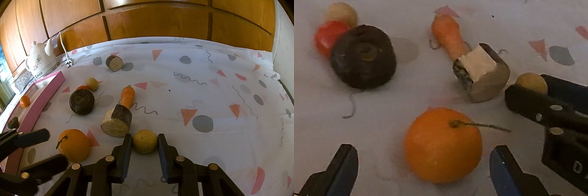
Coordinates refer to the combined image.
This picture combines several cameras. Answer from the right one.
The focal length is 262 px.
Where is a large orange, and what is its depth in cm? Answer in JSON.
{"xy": [443, 145], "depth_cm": 12.0}
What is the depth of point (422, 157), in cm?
12.3
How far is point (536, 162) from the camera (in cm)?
14.9
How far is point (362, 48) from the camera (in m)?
0.159
